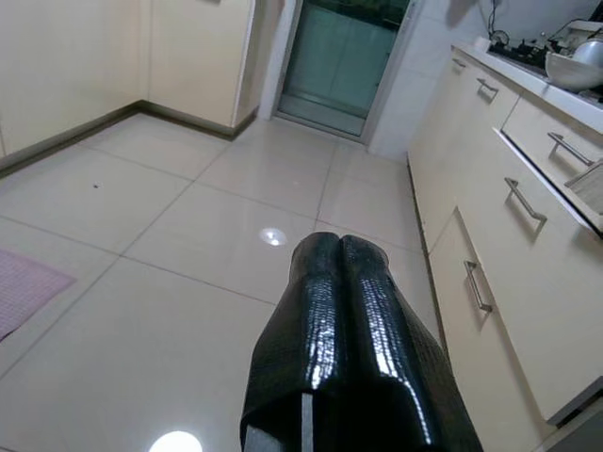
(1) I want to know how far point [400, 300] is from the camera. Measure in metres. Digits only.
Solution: 0.071
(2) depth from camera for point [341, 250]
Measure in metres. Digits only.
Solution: 0.090
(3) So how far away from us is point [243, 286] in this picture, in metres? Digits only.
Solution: 1.109
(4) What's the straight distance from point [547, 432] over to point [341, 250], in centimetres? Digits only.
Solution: 70.6
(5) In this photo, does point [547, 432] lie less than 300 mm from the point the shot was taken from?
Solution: nope
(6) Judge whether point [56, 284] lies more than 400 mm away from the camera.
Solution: yep
